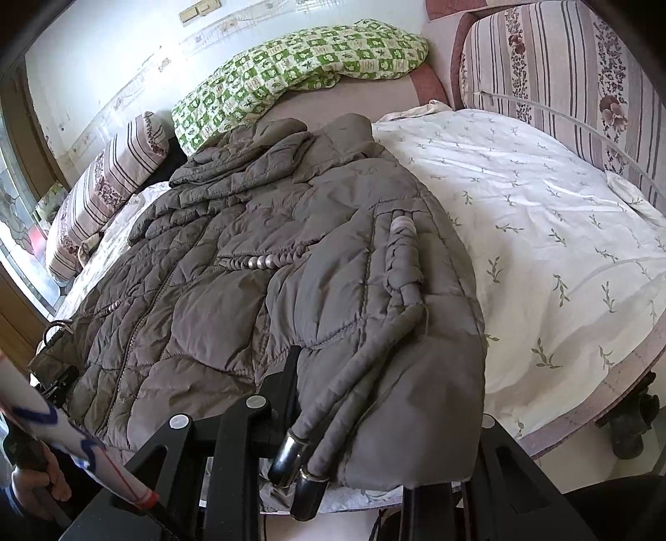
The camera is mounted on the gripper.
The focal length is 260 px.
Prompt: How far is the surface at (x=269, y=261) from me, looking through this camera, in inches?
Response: 7.6 inches

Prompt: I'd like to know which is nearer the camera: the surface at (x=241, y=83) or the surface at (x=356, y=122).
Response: the surface at (x=356, y=122)

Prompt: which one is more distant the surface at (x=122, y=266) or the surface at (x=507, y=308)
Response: the surface at (x=122, y=266)

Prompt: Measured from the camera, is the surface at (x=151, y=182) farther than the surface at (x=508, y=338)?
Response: yes

